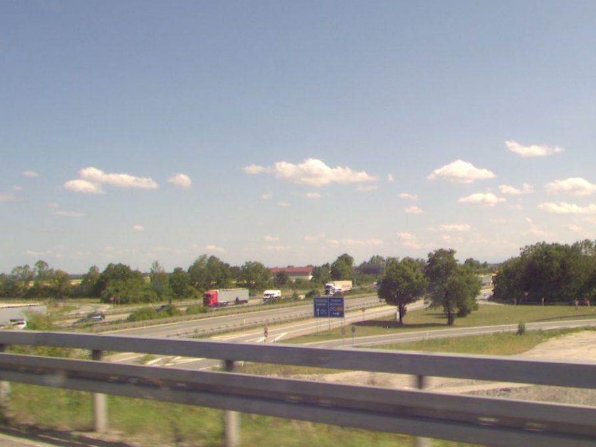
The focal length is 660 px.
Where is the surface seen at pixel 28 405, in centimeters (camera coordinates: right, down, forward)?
(-323, 216, 837)

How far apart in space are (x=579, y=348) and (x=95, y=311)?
69.3 m

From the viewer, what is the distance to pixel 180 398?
5.90 metres

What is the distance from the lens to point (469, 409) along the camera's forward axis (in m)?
34.4

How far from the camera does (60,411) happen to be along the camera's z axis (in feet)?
26.0

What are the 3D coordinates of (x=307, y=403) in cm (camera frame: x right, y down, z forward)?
(58, 916, 3456)

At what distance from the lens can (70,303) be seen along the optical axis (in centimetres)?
1412

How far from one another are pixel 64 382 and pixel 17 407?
1916 millimetres

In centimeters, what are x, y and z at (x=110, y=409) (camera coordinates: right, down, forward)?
(-219, 213, 801)

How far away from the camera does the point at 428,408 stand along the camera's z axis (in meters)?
36.7

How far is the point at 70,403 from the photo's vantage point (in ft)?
28.2

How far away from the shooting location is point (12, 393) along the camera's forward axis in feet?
31.0

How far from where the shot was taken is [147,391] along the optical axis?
6204 mm

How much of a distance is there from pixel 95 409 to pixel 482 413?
30.1 meters

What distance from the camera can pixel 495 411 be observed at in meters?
33.3
